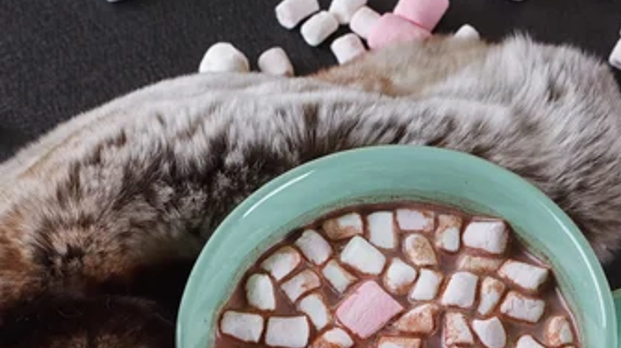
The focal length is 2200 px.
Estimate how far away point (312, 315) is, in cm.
53.6
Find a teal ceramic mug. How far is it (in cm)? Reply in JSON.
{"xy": [605, 319], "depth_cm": 51.7}
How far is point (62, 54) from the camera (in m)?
0.657
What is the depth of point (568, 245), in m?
0.529
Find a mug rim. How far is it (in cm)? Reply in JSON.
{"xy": [310, 187], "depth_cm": 53.5}
